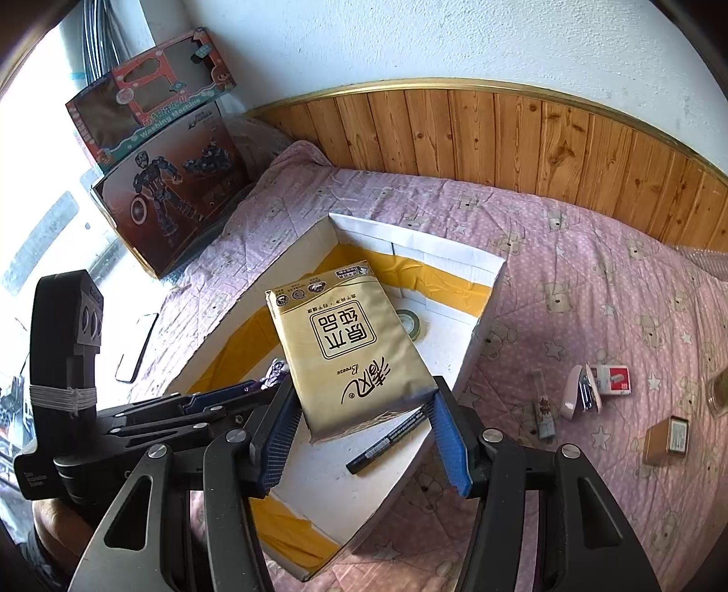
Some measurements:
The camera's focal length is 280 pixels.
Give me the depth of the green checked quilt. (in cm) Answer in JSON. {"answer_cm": null}
Depth estimate for the black marker, please. (in cm) Answer in JSON. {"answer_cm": 26.0}
What distance is the surface at <265, 423> from the camera at? (in cm) Answer in JSON. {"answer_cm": 8.3}
Farther one, the surface at <525, 195> or the surface at <219, 366>? Answer in JSON. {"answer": "surface at <525, 195>"}
Can you see a tan tissue pack? Answer in JSON. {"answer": true}
Quick one: the surface at <366, 412> nearer the lens than the stapler? Answer in JSON. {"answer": true}
